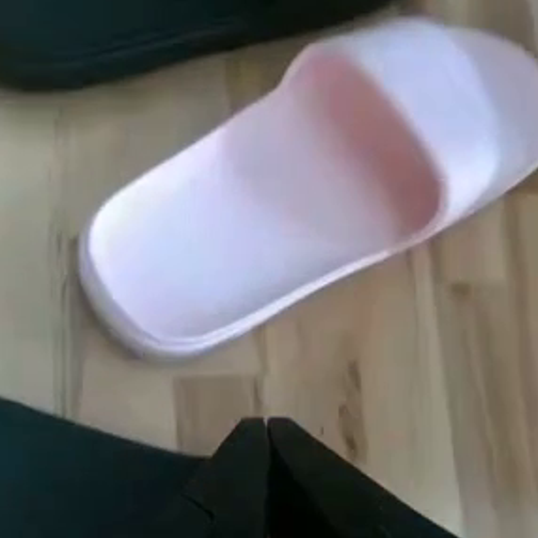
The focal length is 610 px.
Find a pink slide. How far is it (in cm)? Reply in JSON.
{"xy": [405, 123], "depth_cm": 23.8}
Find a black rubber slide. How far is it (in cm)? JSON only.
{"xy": [46, 44], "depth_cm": 25.0}
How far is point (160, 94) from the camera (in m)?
0.29
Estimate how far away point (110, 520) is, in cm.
23.5
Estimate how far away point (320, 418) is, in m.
0.28
